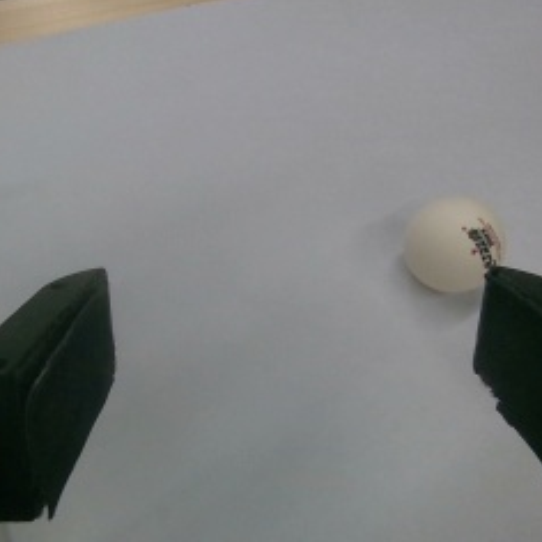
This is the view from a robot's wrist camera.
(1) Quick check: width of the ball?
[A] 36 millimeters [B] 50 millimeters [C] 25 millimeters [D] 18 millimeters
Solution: [A] 36 millimeters
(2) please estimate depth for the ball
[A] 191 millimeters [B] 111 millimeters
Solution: [A] 191 millimeters
